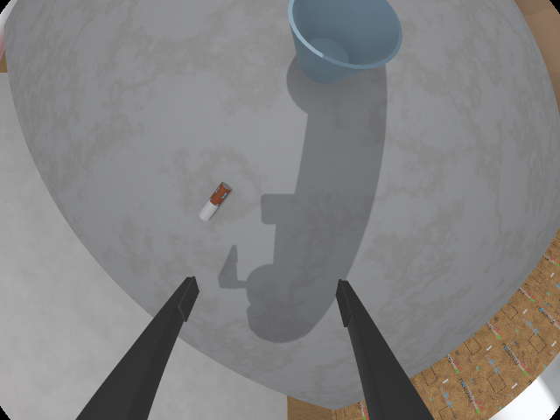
If you measured straight from point [348, 39] to the battery at [214, 201] with a ruler, what would you get in cm? Reply in plain English. Looks like 23.3 cm.
If you measured straight from the cup at [343, 37] to point [81, 146] with a ruler, what would you get in cm? Reply in plain English. Looks like 39.0 cm.
If you measured straight from point [466, 292] to point [220, 243] with a ruler, what would you get in cm? Reply in plain English. Looks like 50.2 cm.
If you measured straight from point [123, 244] to point [183, 251] with a ruler, what would you get in cm? Reply in plain English. Looks like 11.4 cm.
Along the viewing direction, how far away is the cup at [343, 37] in cm? Reply in plain English. I'd estimate 16.6 cm.
What's the camera depth reading for point [123, 244] in cm? Reply in plain English. Somewhere near 27.3 cm.
The battery at [214, 201] is how far from the camera in cm? Reply in plain English. The battery at [214, 201] sits about 23.3 cm away.
depth from camera for point [81, 146]
I need it in cm. Reply in plain English. Somewhere near 21.9 cm.
